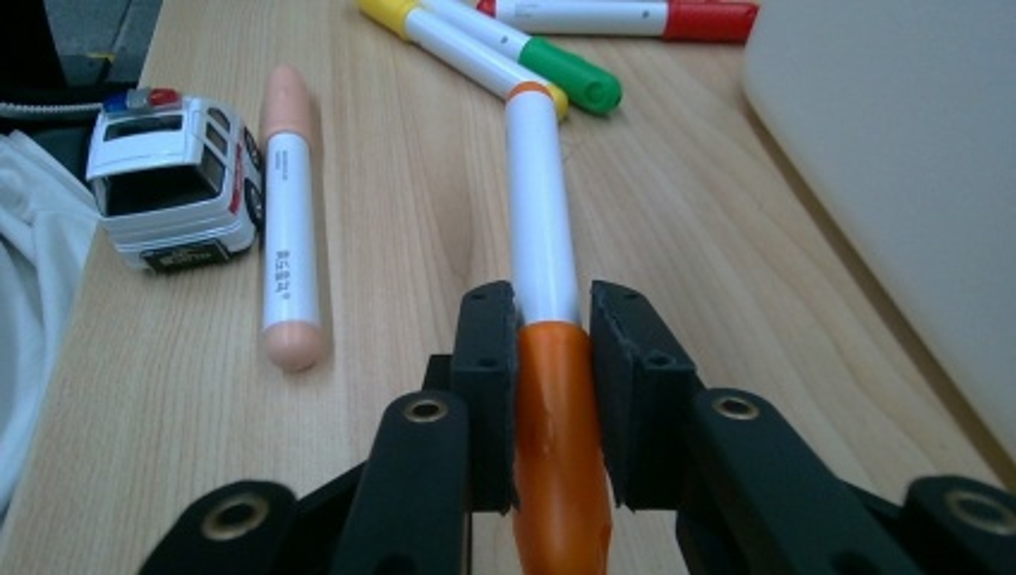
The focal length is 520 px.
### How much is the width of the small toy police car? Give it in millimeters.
51 mm

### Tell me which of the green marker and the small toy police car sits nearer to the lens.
The small toy police car

